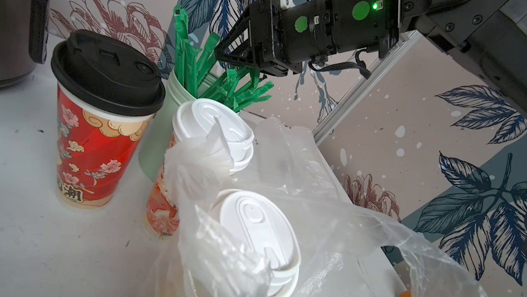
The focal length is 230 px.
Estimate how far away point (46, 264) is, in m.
0.236
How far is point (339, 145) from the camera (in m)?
0.909
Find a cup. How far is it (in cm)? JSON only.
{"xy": [112, 91], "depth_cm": 18.4}
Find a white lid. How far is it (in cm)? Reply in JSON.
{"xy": [251, 216], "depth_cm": 17.3}
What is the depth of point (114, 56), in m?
0.206
